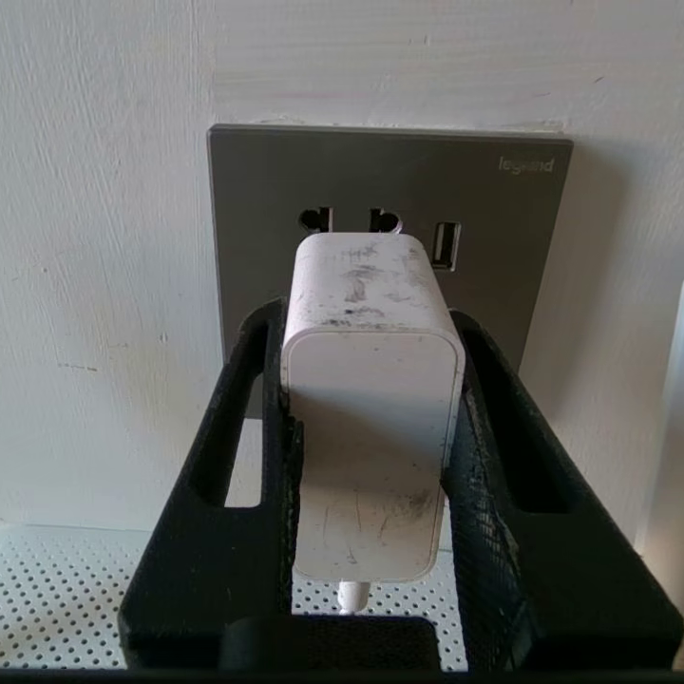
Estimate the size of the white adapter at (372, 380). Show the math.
Physical size ≈ 6.8 cm
Opposite edges: (372, 234), (372, 580)
Apparent size = 580 − 234 = 346 px
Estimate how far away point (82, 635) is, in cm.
20.0
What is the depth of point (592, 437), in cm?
19.9
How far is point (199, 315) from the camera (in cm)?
18.8
